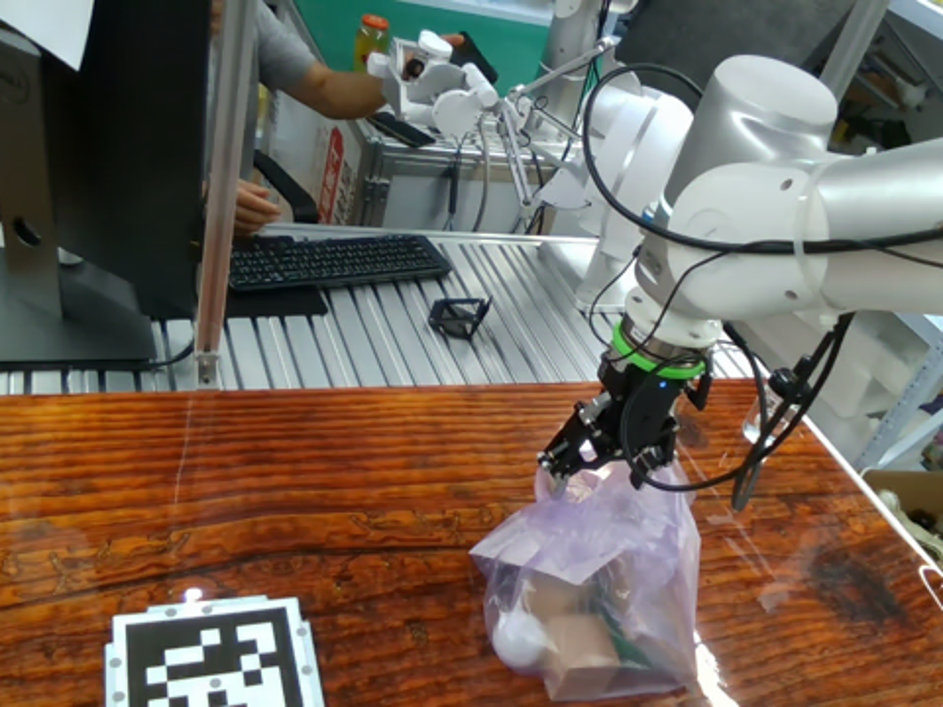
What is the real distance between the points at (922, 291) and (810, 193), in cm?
8.3
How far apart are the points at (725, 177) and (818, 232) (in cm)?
7.4
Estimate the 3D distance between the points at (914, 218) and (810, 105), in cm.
20.5
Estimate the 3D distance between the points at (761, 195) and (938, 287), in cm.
11.5
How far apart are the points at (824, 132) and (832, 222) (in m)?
0.151
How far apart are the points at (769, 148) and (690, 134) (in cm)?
9.6
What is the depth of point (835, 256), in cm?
49.0
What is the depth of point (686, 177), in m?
0.698
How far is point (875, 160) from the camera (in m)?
0.486
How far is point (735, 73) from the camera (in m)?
0.646
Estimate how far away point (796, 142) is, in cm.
60.1
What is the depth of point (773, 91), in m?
0.628
